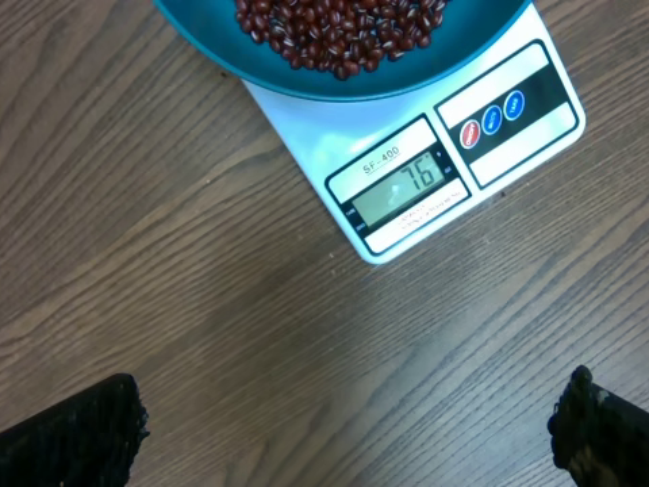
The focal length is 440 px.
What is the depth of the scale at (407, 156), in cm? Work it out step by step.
Real size: about 15.3 cm
Edges: (308, 178), (545, 26)
Size in pixels = sqrt((545 - 308)^2 + (178 - 26)^2) = 282 px
Distance from the camera = focal length * real size / size in pixels = 440 * 15.3 / 282 = 23.9 cm
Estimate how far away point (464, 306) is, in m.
0.28
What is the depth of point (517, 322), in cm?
28.7
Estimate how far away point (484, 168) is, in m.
0.25
